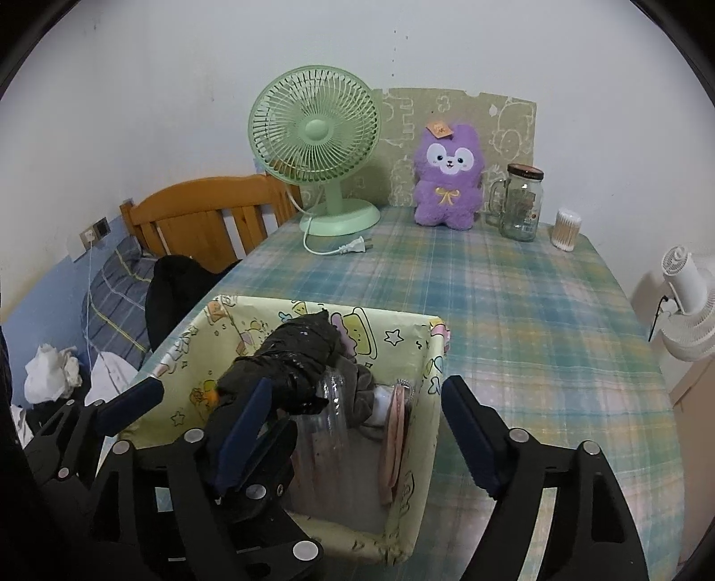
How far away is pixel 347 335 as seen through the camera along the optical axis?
19.7 centimetres

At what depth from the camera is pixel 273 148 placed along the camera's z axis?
1.239 ft

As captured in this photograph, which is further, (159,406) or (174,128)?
(174,128)

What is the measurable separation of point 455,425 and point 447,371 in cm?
17.8

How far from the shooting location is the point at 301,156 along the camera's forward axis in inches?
15.24

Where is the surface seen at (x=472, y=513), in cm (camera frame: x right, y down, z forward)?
(8.9, 15.7, 15.2)

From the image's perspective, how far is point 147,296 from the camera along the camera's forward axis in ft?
2.237

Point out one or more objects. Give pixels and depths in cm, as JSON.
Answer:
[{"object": "black plastic-wrapped roll", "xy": [286, 357], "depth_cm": 15.0}, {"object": "yellow cartoon-print fabric basket", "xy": [433, 380], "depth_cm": 14.5}, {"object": "purple plush toy", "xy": [447, 178], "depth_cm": 44.8}, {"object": "pink packet", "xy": [393, 442], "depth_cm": 17.0}]

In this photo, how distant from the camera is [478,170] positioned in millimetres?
440

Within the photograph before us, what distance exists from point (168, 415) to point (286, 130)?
16.18 inches

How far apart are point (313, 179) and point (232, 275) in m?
0.218

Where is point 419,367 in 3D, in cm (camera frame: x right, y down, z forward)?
(4.6, 4.3, 19.3)

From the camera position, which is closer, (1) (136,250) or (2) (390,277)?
(2) (390,277)

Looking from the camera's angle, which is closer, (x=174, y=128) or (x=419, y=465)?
(x=419, y=465)

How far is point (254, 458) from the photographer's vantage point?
0.086m

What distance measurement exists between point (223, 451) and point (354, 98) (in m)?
0.460

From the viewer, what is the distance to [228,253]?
0.859 metres

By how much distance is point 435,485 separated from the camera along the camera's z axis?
17.7cm
